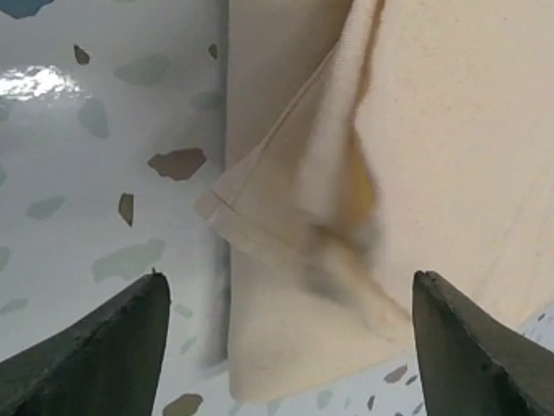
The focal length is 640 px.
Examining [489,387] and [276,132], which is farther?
[276,132]

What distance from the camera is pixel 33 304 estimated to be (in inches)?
8.05

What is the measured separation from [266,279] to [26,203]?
0.086 meters

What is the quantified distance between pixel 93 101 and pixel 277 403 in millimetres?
189

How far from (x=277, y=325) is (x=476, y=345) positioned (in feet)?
0.498

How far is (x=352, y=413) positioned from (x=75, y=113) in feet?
0.842

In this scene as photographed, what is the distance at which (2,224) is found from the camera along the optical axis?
18.6 cm

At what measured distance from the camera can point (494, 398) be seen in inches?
3.28

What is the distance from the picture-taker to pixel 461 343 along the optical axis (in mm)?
100

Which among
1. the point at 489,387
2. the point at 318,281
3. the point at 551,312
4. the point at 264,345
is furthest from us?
the point at 551,312

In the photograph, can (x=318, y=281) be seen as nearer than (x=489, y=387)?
No

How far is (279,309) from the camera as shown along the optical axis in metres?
0.240

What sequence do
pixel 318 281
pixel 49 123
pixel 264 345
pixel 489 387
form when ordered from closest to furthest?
1. pixel 489 387
2. pixel 49 123
3. pixel 318 281
4. pixel 264 345

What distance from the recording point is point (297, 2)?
0.593ft

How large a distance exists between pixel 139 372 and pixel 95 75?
0.300ft

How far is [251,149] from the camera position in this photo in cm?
20.8

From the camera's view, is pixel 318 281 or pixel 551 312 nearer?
pixel 318 281

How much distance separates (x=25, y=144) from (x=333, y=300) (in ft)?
0.392

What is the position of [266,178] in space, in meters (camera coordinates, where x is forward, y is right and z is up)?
(0.193, -0.003, 0.009)

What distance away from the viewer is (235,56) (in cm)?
19.0

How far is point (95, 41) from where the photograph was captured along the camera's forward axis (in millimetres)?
176

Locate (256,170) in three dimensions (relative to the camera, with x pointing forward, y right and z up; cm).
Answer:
(19.2, -0.6, 1.1)

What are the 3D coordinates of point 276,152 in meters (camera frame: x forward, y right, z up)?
(0.190, 0.000, 0.017)
